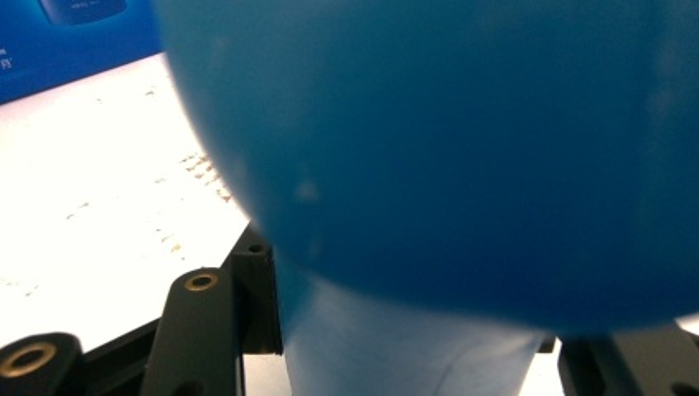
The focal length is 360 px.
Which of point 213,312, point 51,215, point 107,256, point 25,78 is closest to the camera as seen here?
point 213,312

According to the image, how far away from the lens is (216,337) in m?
0.06

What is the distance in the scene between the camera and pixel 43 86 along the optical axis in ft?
1.07

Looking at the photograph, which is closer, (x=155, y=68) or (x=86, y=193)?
(x=86, y=193)

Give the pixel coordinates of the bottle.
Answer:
[462, 149]

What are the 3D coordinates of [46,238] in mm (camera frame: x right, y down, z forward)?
(-173, 23, 204)

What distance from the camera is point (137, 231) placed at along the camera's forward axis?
207 mm

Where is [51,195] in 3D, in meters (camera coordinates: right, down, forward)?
(-0.191, -0.001, 0.229)

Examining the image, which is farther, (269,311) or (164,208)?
(164,208)

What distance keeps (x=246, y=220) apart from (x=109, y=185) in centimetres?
10.2

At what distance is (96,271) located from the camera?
0.19 meters

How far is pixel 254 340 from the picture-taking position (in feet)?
0.29

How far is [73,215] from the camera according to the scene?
21.6 cm

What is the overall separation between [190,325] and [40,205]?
230 millimetres

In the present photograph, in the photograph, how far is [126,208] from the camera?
220 millimetres

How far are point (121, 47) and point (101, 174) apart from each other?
18.8cm

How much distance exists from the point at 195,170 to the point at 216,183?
2.3 cm

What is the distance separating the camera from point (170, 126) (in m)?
0.29
